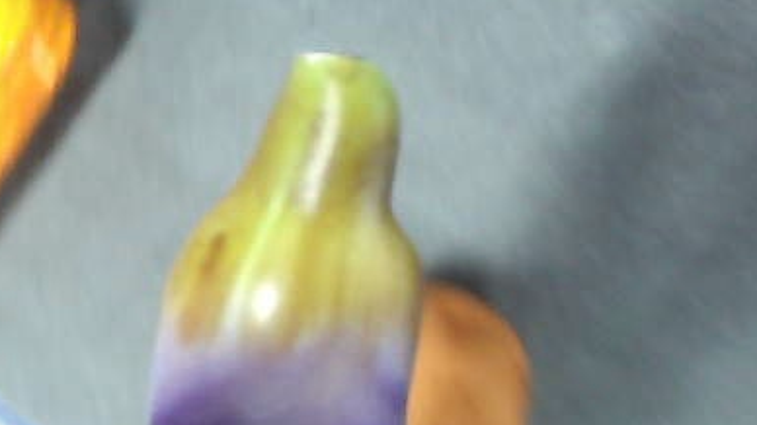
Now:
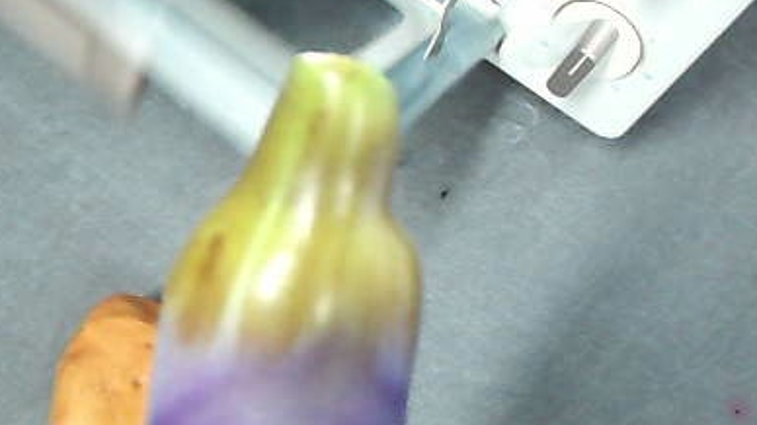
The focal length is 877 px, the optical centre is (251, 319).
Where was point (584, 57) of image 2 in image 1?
out of view
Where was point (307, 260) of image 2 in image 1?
moved
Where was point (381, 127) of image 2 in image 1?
moved
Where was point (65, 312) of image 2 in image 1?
hidden
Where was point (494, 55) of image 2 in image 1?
out of view
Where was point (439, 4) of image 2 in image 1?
out of view
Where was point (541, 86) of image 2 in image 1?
out of view
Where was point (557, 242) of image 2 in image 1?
out of view
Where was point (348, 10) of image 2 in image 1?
out of view
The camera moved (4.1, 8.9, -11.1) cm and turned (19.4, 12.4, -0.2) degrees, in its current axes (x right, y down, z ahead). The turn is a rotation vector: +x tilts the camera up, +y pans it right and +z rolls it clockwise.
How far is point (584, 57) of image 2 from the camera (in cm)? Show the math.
Same point in image 1: out of view, so can't triangulate
Estimated depth ≈ 32.3 cm
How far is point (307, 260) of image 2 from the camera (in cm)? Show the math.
Same point in image 1: it moved, so can't triangulate
Estimated depth ≈ 10.2 cm
